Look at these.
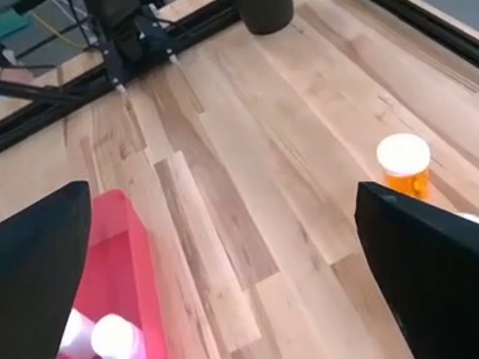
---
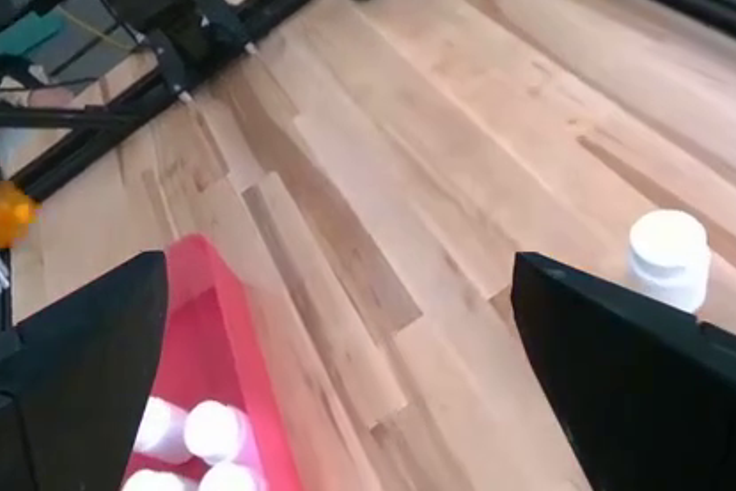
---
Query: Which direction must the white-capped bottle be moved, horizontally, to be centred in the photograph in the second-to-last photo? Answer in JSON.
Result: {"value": "right"}
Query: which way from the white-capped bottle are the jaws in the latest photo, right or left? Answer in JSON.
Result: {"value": "left"}
